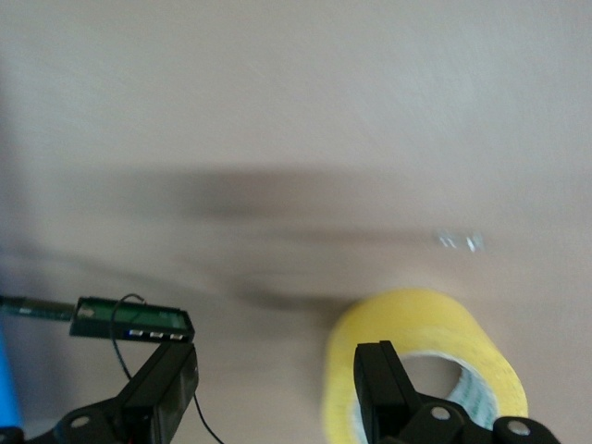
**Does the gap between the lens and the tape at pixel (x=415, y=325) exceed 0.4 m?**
No.

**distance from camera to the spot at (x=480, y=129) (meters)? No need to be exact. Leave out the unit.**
0.20

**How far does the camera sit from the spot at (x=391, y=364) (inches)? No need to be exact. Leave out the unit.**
5

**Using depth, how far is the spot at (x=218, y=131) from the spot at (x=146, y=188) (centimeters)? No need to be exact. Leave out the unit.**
6

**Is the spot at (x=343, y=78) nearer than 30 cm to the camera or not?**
Yes.

